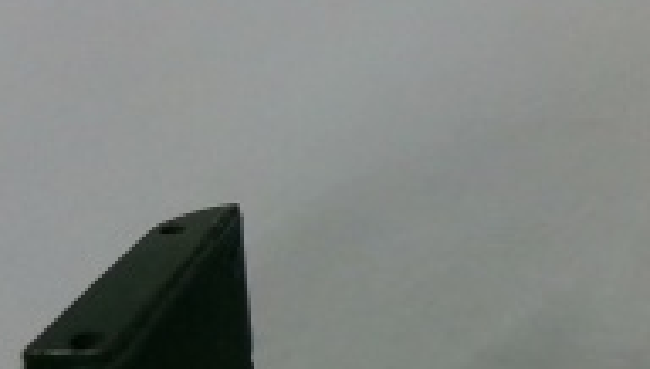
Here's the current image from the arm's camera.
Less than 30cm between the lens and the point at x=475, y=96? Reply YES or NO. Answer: YES
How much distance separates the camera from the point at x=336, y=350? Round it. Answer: 15cm
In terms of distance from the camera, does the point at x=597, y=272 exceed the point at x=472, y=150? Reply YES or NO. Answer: NO
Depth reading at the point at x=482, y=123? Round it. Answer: 16cm
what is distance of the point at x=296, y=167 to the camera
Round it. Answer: 17cm
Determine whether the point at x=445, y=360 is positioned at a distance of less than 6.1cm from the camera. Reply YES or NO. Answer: NO
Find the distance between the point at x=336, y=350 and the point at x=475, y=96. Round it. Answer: 7cm
